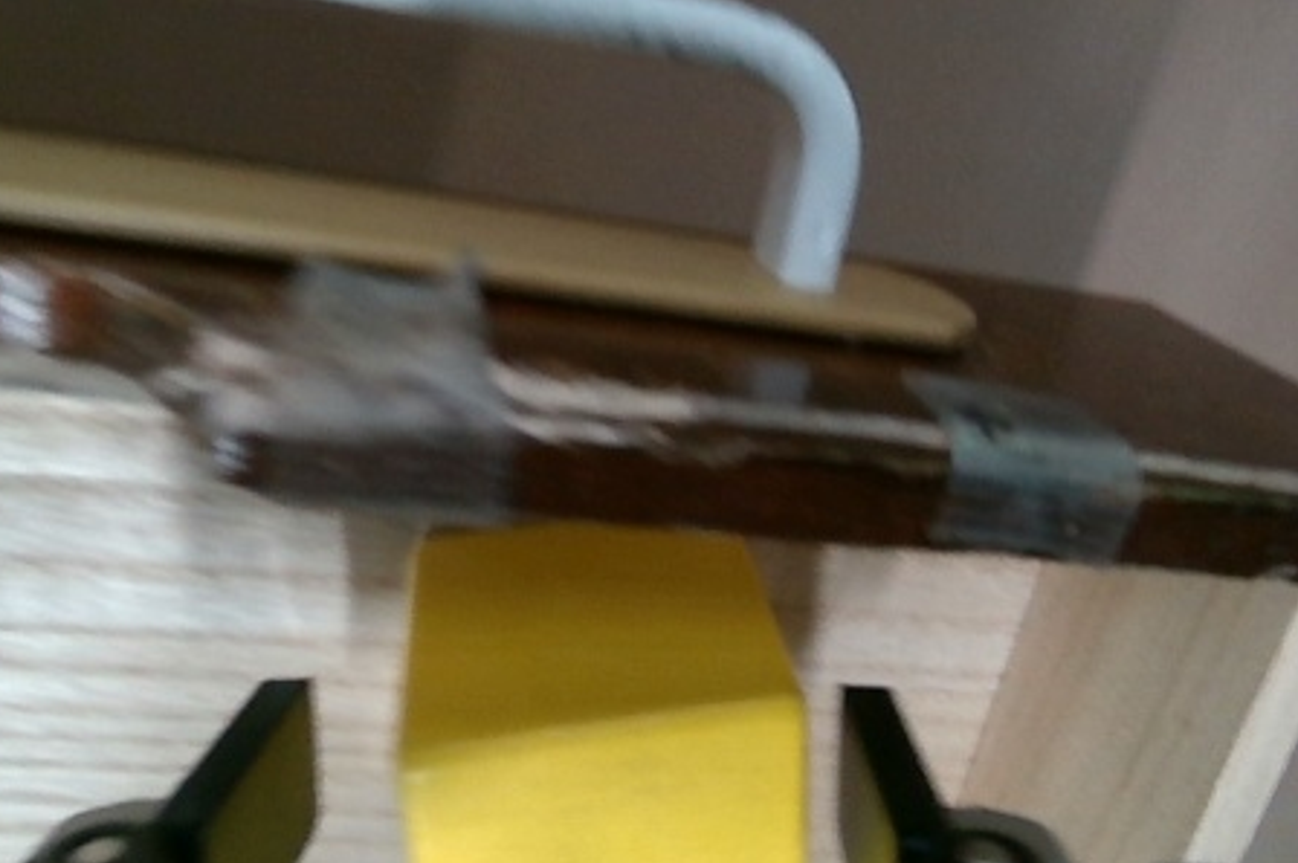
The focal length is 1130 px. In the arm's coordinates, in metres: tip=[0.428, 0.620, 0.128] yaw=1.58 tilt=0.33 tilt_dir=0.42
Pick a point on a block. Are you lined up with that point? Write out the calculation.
Block: at (595, 771)
Going straight down, the gripper lands at: (585, 733)
Error right in the picture ≈ 0.000 m
Error up in the picture ≈ 0.015 m (as if seen from straight overhead; perspective puts the point's pixel below the landing spot)
Picture right, in the arm's axes = (cos(yaw), sin(yaw)) = (cos(1.58), sin(1.58)) = (-0.009, 1.000)
Picture up, in the arm's axes = (-sin(yaw), cos(yaw)) = (-1.000, -0.009)
Move = error right × picture right + error up × picture up = 0.000 × (-0.009, 1.000) + 0.015 × (-1.000, -0.009) = (-0.015, 0.000) m
Goal = tip + move = (0.428, 0.620) + (-0.015, 0.000) = (0.413, 0.620) m
Distance to move = √((-0.015)² + 0.000²) = 0.015 m
Lined up (within 0.02 m)? 0.015 < 0.02, so yes
